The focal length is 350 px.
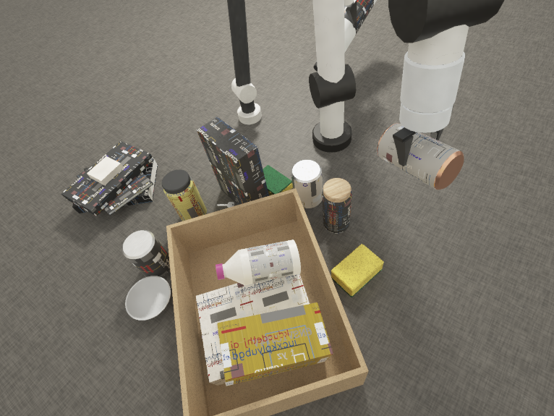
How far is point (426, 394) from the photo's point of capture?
2.052 feet

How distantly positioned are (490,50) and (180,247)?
120.7 cm

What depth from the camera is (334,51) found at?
0.79 meters

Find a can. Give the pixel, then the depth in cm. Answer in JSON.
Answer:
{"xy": [307, 182], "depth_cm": 81.3}

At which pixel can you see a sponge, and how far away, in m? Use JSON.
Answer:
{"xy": [276, 181], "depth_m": 0.931}

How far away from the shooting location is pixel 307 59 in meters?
1.30

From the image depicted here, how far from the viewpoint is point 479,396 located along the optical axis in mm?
614

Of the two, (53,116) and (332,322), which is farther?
(53,116)

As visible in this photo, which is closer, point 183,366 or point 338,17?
point 183,366

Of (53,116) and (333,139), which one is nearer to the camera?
(333,139)

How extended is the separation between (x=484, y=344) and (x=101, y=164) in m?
1.01

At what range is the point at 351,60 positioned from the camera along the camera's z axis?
4.128 ft

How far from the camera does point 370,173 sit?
942 mm

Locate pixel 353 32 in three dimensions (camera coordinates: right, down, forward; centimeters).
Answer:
(22.9, -52.6, 104.9)

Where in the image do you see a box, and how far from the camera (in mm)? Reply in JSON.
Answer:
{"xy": [105, 171], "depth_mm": 951}

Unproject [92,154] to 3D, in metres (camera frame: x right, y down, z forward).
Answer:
(-0.597, -0.173, 1.135)

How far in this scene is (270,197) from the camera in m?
0.78

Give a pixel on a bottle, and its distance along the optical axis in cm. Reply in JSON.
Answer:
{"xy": [262, 263], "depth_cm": 65.6}

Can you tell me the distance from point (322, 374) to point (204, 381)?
23.1 centimetres

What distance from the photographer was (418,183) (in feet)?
2.96

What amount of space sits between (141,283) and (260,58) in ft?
3.12
